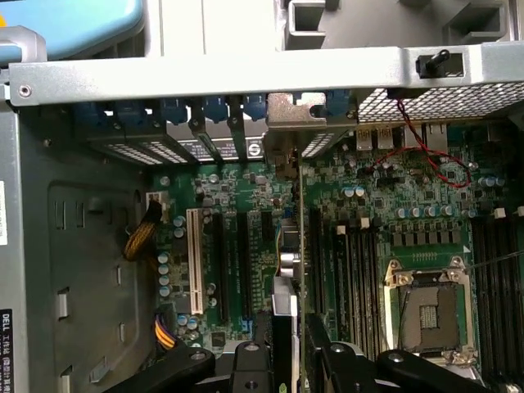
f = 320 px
How far is the green motherboard from where the picture was taken (cm)? Answer in a sentence.
=> Looking through the camera, the green motherboard is about 27.7 cm away.
Q: distance between the CPU socket located at (x=429, y=307) and the green motherboard located at (x=246, y=205) (cm)? Answer in a sentence.
=> The distance of the CPU socket from the green motherboard is about 18.2 cm.
How wide is the CPU socket where the fingers would close on it (cm)? Answer in a sentence.
=> The width of the CPU socket is 7.6 cm.
please estimate depth for the CPU socket
[cm] Answer in a sentence.
=> The CPU socket appears at a camera distance of 27.7 cm.
